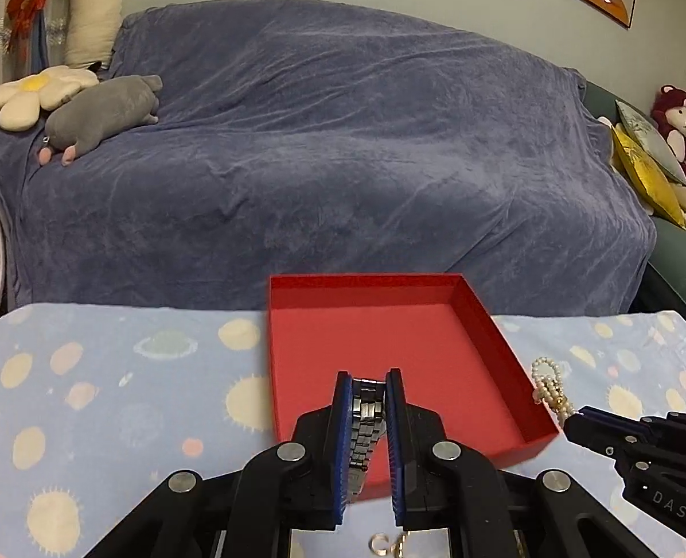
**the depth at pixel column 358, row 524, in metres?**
0.229

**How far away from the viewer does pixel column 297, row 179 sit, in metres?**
0.800

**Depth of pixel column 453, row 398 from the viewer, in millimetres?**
340

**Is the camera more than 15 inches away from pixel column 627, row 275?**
yes

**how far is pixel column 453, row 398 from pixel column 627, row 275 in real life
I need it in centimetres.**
107.5

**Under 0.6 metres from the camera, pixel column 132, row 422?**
yes

